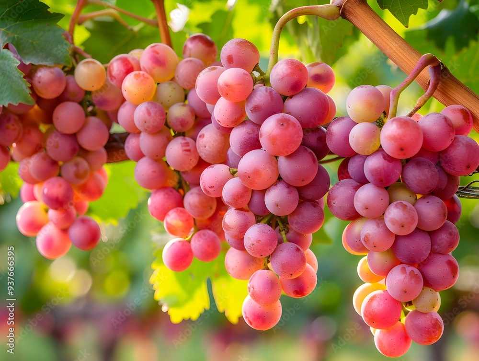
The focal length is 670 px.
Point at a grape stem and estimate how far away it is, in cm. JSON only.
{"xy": [293, 14], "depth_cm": 32.7}
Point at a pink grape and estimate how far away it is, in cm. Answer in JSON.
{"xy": [308, 107], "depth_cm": 31.0}
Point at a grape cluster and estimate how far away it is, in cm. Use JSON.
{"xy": [269, 170], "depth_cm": 31.0}
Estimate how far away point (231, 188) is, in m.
0.320
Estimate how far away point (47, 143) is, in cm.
39.7
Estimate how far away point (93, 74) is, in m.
0.381
